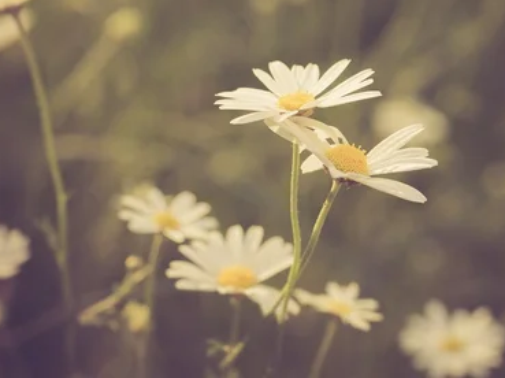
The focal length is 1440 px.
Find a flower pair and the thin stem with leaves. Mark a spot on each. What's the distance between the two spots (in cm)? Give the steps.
Flower pair: pixel (320, 136), depth ≈ 35.0 cm
Thin stem with leaves: pixel (55, 177), depth ≈ 40.4 cm
Difference in the image plane ≈ 7.8 cm
Depth difference = 40.4 − 35.0 = 5.4 cm
Total distance = √(difference in the image plane² + depth difference²) = √(7.8² + 5.4²) = 9.5 cm
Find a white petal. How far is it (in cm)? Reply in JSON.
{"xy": [390, 188], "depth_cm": 33.8}
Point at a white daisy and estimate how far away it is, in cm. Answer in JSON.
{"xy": [296, 92], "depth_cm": 35.6}
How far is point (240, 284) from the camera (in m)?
0.367
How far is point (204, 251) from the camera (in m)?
0.374
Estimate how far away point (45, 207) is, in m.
0.574
